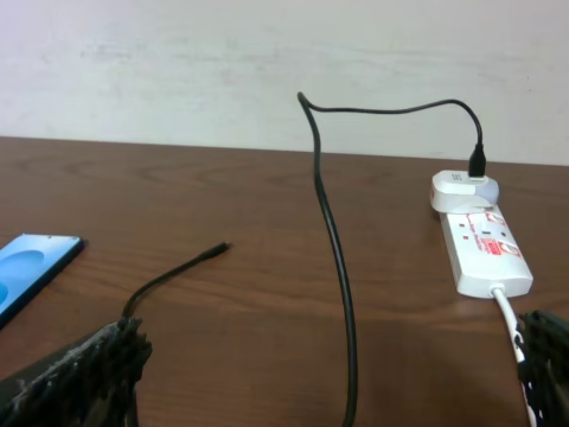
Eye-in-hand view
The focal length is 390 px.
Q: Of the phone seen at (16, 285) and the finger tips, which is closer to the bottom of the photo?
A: the finger tips
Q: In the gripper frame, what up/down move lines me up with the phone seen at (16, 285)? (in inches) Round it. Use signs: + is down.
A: +5
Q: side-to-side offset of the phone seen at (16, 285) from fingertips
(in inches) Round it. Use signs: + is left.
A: +11
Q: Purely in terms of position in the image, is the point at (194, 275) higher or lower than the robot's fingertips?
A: higher
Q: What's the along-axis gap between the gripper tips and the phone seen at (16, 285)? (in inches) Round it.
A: 8
